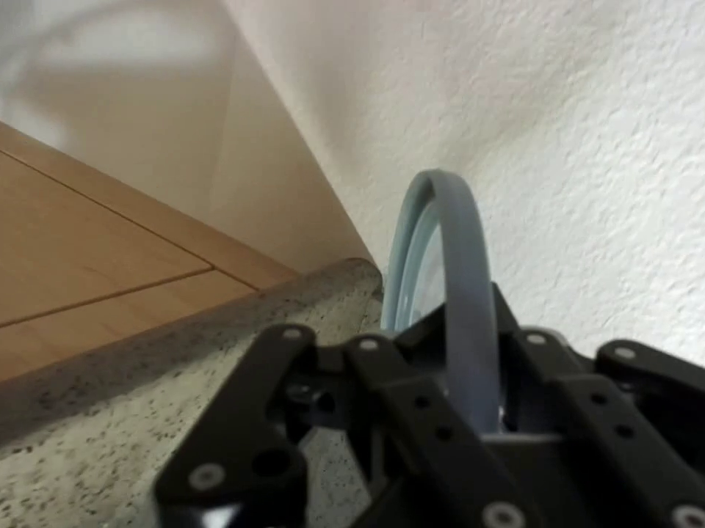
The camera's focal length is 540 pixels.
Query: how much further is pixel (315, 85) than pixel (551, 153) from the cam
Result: My estimate is 6.8 cm.
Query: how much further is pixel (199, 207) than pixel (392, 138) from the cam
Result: My estimate is 10.0 cm.
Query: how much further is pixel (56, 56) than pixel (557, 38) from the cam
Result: My estimate is 20.6 cm.
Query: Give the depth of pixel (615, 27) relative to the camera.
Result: 29.9 cm from the camera.
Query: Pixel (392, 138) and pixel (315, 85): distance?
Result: That's roughly 7.3 cm.
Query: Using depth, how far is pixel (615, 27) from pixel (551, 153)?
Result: I get 7.6 cm.
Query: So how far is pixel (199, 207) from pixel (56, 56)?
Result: My estimate is 21.1 cm.
